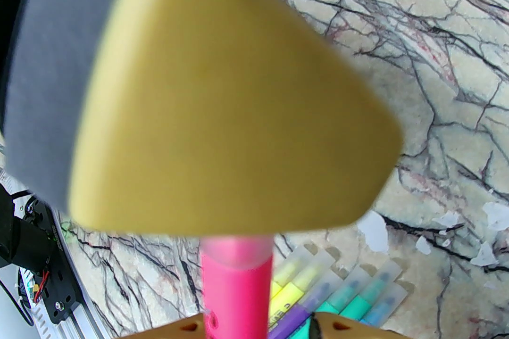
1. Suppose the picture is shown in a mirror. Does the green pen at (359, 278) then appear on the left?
yes
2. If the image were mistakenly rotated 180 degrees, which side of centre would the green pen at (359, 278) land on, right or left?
left
